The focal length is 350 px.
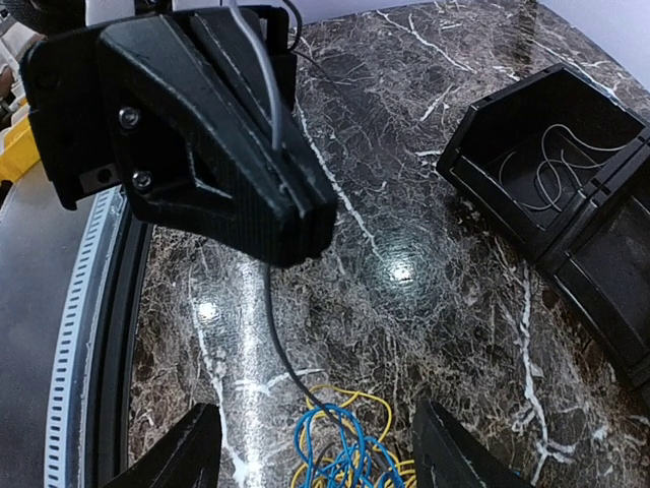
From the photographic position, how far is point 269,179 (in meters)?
0.06

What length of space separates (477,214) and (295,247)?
0.876 ft

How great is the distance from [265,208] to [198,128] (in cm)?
2.2

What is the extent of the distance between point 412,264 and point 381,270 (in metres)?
0.03

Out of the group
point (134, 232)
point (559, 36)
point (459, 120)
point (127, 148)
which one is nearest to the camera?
point (127, 148)

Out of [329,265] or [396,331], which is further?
[329,265]

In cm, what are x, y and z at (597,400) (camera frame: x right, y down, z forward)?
(20.6, 11.3, 17.9)

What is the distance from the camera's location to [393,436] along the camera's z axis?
210 millimetres

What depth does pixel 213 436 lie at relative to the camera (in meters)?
0.10

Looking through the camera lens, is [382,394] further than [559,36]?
No

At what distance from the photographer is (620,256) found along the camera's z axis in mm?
223

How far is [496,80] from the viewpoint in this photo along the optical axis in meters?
0.37

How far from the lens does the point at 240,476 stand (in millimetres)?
215

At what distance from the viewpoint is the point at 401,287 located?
26.7 cm

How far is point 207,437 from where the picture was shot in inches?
3.45

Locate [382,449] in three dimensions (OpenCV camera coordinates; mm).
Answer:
(45, 139, 205)

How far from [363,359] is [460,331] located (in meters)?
0.07
